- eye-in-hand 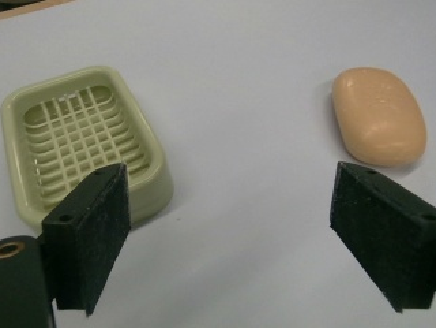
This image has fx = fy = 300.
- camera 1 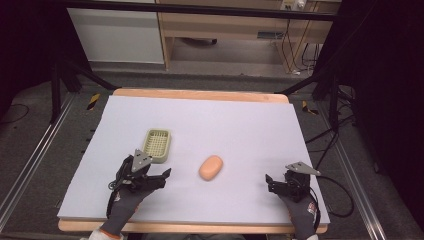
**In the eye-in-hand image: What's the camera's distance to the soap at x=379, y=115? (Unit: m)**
0.21 metres

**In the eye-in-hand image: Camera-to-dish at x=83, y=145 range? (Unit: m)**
0.19 metres

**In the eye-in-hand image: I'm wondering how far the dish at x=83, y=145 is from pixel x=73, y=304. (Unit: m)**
0.14 metres

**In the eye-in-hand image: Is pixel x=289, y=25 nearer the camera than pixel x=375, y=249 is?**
nope

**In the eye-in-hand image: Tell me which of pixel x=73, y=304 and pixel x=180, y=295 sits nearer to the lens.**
pixel x=73, y=304

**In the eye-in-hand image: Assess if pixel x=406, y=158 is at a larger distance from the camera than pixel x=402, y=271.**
yep

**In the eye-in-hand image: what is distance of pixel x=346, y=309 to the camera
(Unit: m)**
0.15 metres

